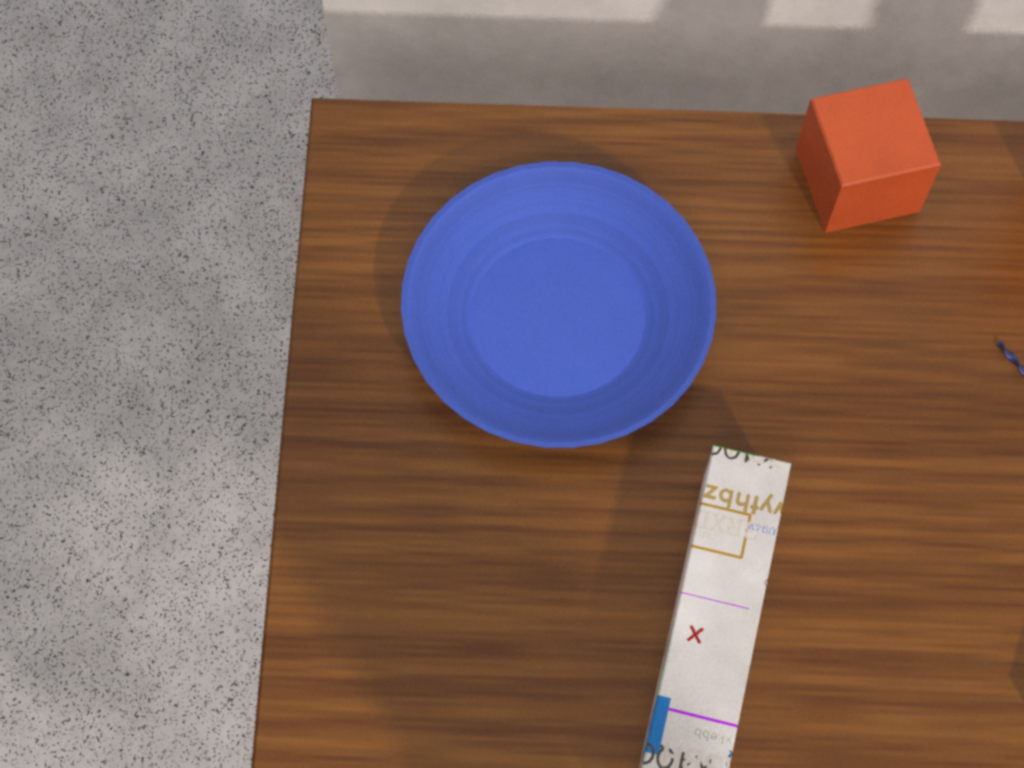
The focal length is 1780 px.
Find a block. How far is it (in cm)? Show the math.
Location: (867, 155)
Endpoints: (853, 90), (882, 219)
Apparent span = √((882 - 853)² + (219 - 90)²) = 132 px
Physical span ≈ 7.2 cm
Depth = focal length · physical span / apparent span = 1780 · 7.2 / 132 = 97.1 cm
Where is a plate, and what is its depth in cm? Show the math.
Location: (558, 304)
Endpoints: (401, 305), (715, 305)
Apparent span = 715 - 401 = 314 px
Physical span ≈ 16.2 cm
Depth = focal length · physical span / apparent span = 1780 · 16.2 / 314 = 91.8 cm
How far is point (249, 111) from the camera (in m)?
1.894
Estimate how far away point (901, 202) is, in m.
0.947
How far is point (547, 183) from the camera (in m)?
0.950
